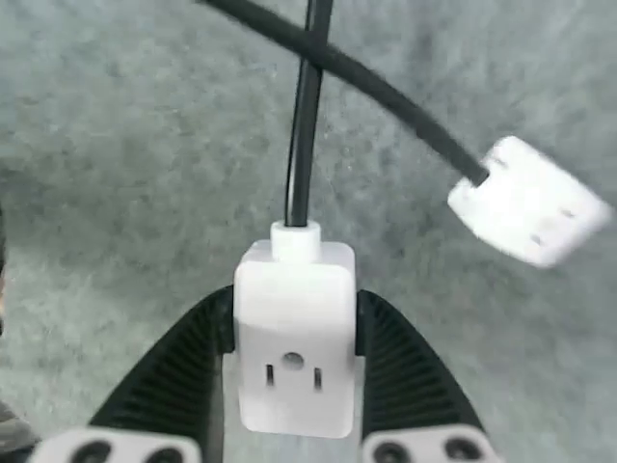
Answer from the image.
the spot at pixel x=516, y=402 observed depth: 22 centimetres
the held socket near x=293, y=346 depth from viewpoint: 11 centimetres
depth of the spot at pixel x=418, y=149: 16 centimetres
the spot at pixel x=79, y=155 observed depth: 17 centimetres
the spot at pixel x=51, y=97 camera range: 16 centimetres
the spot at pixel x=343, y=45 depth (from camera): 15 centimetres
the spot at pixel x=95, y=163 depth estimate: 17 centimetres
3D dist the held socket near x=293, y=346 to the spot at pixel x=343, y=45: 10 centimetres
